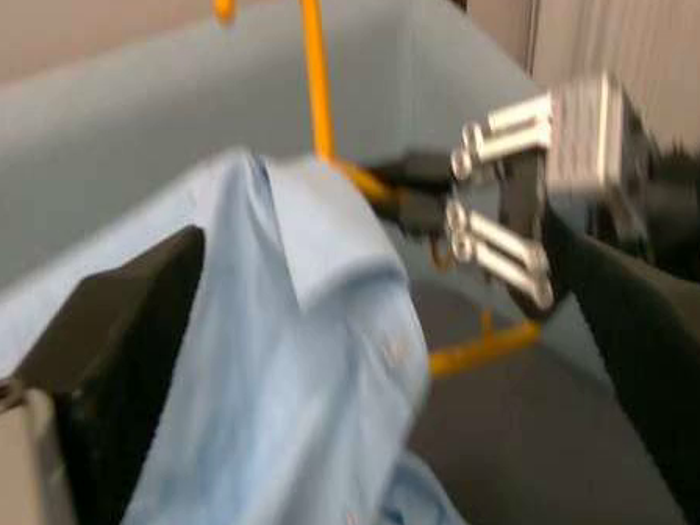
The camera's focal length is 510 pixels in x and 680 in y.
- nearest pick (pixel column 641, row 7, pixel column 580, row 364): Pixel column 580, row 364
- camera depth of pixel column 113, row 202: 58.0 centimeters
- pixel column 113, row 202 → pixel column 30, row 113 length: 10.7 centimeters
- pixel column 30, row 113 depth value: 53.0 centimeters
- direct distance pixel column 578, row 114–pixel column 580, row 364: 43.8 centimeters
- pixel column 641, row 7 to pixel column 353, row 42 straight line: 60.3 centimeters
